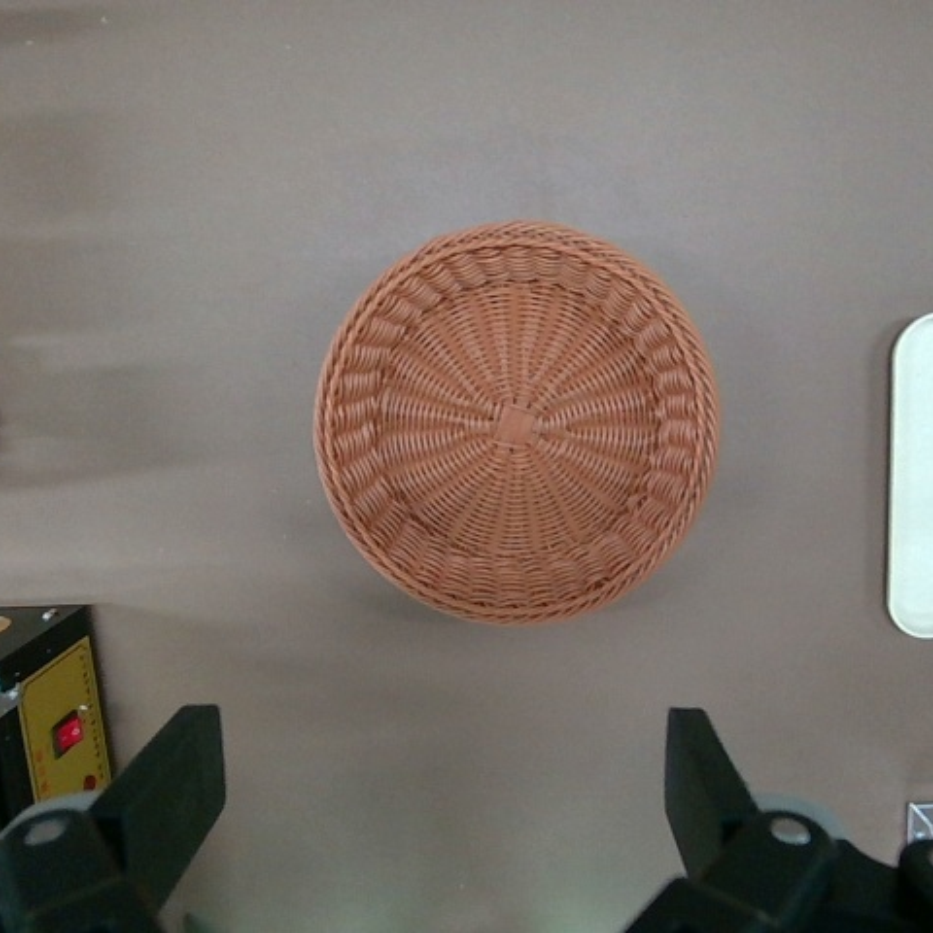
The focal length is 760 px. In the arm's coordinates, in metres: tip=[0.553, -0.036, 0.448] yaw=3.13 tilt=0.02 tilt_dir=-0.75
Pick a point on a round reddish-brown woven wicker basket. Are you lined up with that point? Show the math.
Round reddish-brown woven wicker basket: at (516, 399)
Where the gripper would land: (496, 459)
Error right in the image ≈ 0.015 m
Error up in the image ≈ 0.047 m
Image right, in the arm's axes = (cos(yaw), sin(yaw)) = (cos(3.13), sin(3.13)) = (-1.000, 0.012)
Image up, in the arm's axes = (-sin(yaw), cos(yaw)) = (-0.012, -1.000)
Move = error right × image right + error up × image up = 0.015 × (-1.000, 0.012) + 0.047 × (-0.012, -1.000) = (-0.016, -0.047) m
New position = tip + move = (0.553, -0.036) + (-0.016, -0.047) = (0.537, -0.083) m
Distance to move = √((-0.016)² + (-0.047)²) = 0.050 m
Lined up (within 0.02 m)? 0.050 ≥ 0.02, so no
